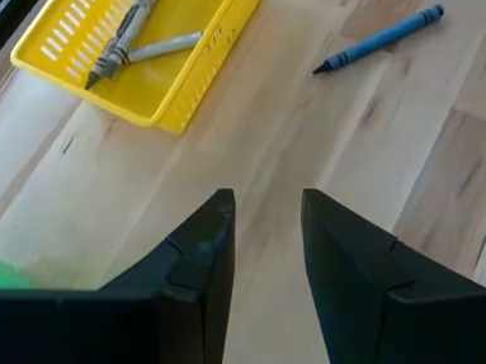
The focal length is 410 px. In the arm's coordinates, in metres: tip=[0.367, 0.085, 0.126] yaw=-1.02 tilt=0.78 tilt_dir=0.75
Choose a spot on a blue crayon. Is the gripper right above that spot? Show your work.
Blue crayon: pixel (377, 38)
Going straight down, the gripper lands at: (301, 268)
Error right in the image ~ 0.059 m
Error up in the image ~ 0.138 m
Image right, in the arm's axes = (cos(yaw), sin(yaw)) = (cos(-1.02), sin(-1.02)) = (0.523, -0.852)
Image up, in the arm's axes = (-sin(yaw), cos(yaw)) = (0.852, 0.523)
Move = error right * image right + error up * image up = 0.059 * (0.523, -0.852) + 0.138 * (0.852, 0.523) = (0.148, 0.022) m
Goal = tip + move = (0.367, 0.085) + (0.148, 0.022) = (0.515, 0.107) m
Distance to move = sqrt(0.148**2 + 0.022**2) = 0.150 m
Lined up (within 0.02 m)? 0.150 >= 0.02, so no
